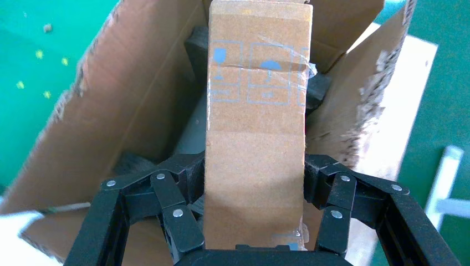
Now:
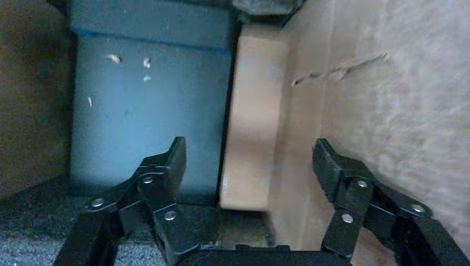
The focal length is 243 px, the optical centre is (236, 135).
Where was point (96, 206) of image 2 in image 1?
on the gripper
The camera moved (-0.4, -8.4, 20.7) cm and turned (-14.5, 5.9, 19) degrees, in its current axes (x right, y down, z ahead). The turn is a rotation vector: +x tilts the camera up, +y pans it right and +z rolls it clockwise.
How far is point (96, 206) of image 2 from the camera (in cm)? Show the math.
In image 1: it moves with the camera, so can't triangulate
Depth ≈ 9.4 cm
